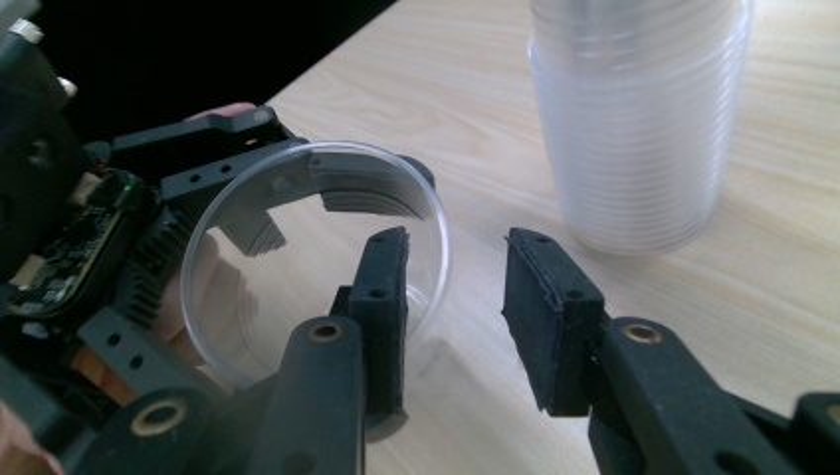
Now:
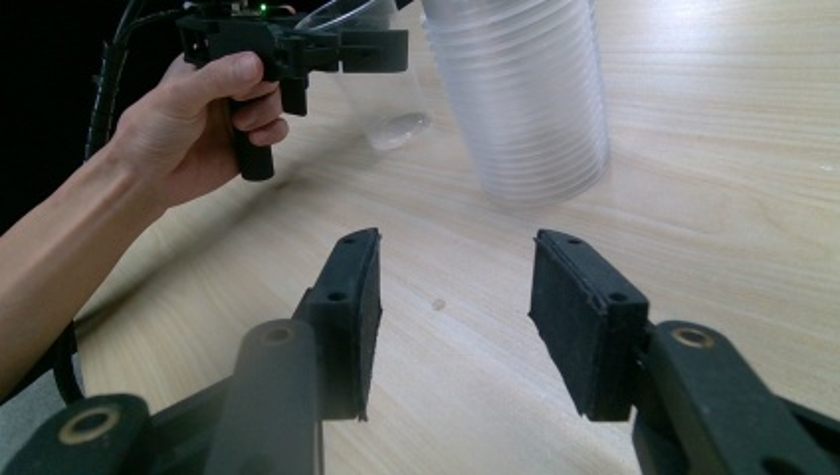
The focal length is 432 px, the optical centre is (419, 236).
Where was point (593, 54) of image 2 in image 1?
[727, 103]
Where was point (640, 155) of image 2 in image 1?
[755, 205]
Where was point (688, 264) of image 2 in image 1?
[816, 362]
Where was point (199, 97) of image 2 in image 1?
hidden
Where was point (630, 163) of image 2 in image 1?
[743, 214]
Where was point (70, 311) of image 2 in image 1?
hidden
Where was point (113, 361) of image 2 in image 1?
hidden
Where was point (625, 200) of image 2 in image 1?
[735, 263]
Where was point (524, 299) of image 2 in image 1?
hidden
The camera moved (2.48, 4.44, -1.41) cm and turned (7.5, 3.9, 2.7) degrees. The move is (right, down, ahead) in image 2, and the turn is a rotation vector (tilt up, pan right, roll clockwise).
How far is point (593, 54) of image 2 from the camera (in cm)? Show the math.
Same point in image 1: (727, 103)
Lens distortion: small
Corrected for the turn = (727, 103) rotated by (-7.5, -3.9, -2.7) degrees = (671, 155)
Disparity in y = 155 - 54 = 101 px
Pixels from centre = 155 - 236 = -81 px
Depth = (focal length * move down - pixels from centre * move ahead) / disparity = (432 * 4.44 - (-81) * (-1.41)) / 101 = (1918.08 - 114.21) / 101 = 1803.87 / 101 = 17.9 cm
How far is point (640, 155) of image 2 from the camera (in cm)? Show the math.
Same point in image 1: (755, 205)
Lens distortion: small
Corrected for the turn = (755, 205) rotated by (-7.5, -3.9, -2.7) degrees = (709, 247)
Disparity in y = 247 - 155 = 92 px
Pixels from centre = 247 - 236 = 11 px
Depth = (focal length * move down - pixels from centre * move ahead) / disparity = (432 * 4.44 - 11 * (-1.41)) / 92 = (1918.08 - (-15.51)) / 92 = 1933.59 / 92 = 21.0 cm
